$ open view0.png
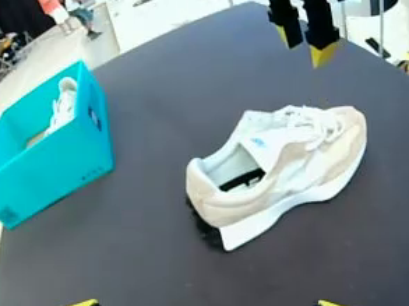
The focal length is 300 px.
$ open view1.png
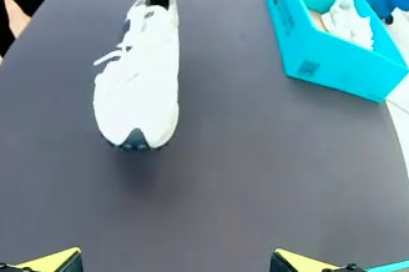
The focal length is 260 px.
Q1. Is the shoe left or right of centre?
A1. Left

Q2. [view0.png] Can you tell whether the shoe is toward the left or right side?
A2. Right

